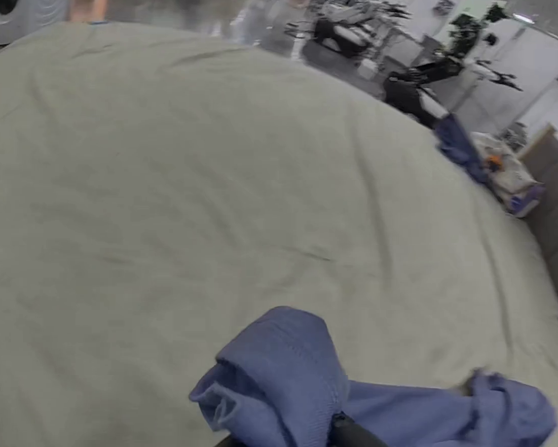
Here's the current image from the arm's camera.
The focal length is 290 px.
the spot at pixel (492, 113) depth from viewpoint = 238.5 centimetres
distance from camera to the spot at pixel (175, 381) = 21.3 centimetres
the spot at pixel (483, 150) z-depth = 91.5 centimetres
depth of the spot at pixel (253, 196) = 39.3 centimetres
